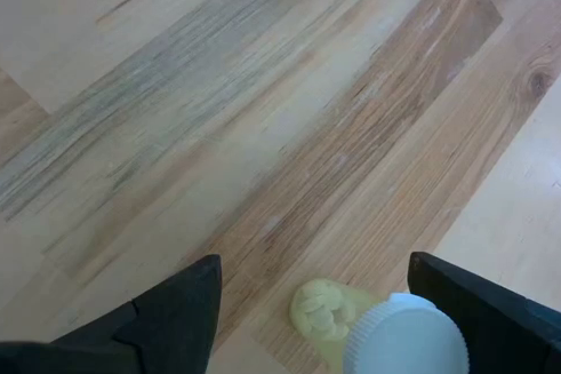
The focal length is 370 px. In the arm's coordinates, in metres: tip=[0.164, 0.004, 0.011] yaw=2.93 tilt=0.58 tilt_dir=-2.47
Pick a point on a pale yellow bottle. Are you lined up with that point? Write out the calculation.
Pale yellow bottle: at (403, 353)
Spot straight below the gripper: (284, 265)
Offset right in the image ~ -0.004 m
Offset up in the image ~ -0.012 m
Image right, in the arm's axes = (cos(yaw), sin(yaw)) = (cos(2.93), sin(2.93)) = (-0.978, 0.210)
Image up, in the arm's axes = (-sin(yaw), cos(yaw)) = (-0.210, -0.978)
Move = offset right * image right + offset up * image up = -0.004 * (-0.978, 0.210) + (-0.012) * (-0.210, -0.978) = (0.006, 0.011) m
New position = tip + move = (0.164, 0.004) + (0.006, 0.011) = (0.170, 0.015) m
Length of the move = sqrt(0.006**2 + 0.011**2) = 0.013 m
Lined up (within 0.02 m)? 0.013 < 0.02, so yes
